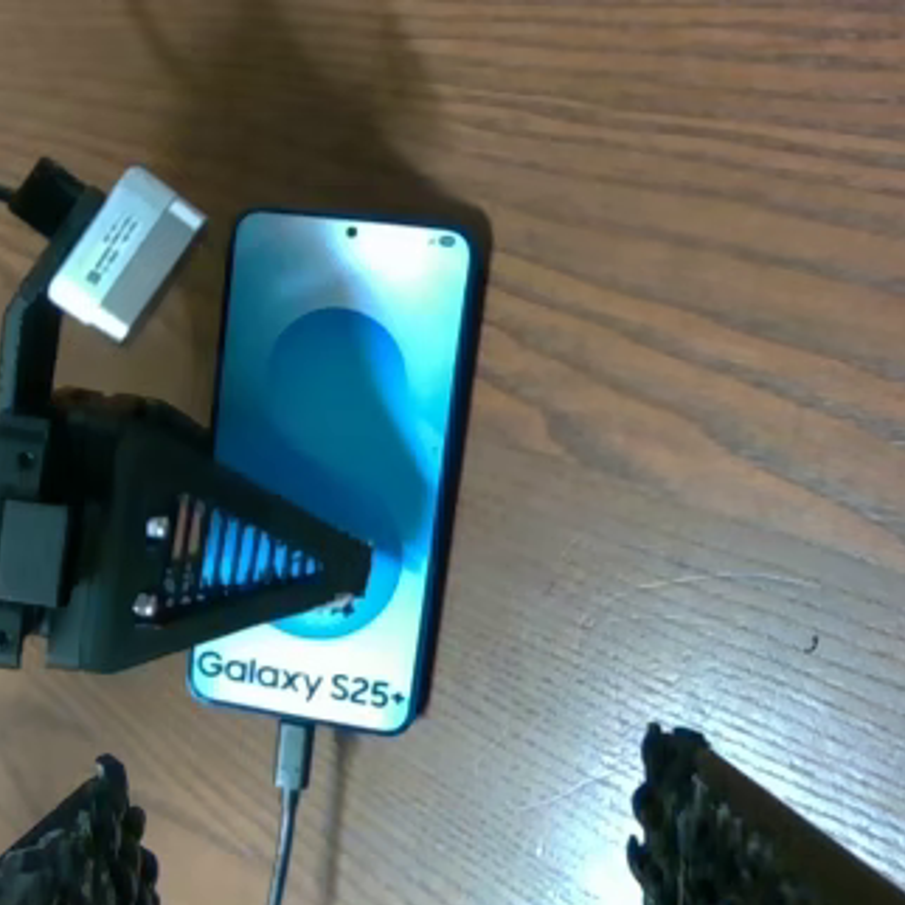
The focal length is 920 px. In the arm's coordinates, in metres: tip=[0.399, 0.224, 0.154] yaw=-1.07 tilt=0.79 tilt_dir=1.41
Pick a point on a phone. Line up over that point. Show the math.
Phone: pixel (355, 285)
Where the gripper would land: (781, 661)
Offset right in the picture ~ -0.114 m
Offset up in the picture ~ 0.106 m
Picture right, in the arm's axes = (cos(yaw), sin(yaw)) = (cos(-1.07), sin(-1.07)) = (0.480, -0.877)
Picture up, in the arm's axes = (-sin(yaw), cos(yaw)) = (0.877, 0.480)
Move = offset right * picture right + offset up * picture up = -0.114 * (0.480, -0.877) + 0.106 * (0.877, 0.480) = (0.038, 0.151) m
Target = tip + move = (0.399, 0.224) + (0.038, 0.151) = (0.437, 0.375) m
Length of the move = sqrt(0.038**2 + 0.151**2) = 0.156 m
Lined up to begin with (within 0.02 m)? 0.156 >= 0.02, so no
